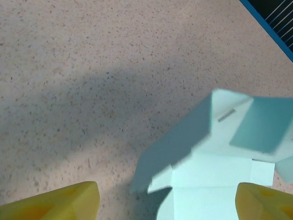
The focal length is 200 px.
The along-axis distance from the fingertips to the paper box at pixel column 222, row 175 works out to 14 cm.
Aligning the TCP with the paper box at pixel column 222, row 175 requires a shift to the right.
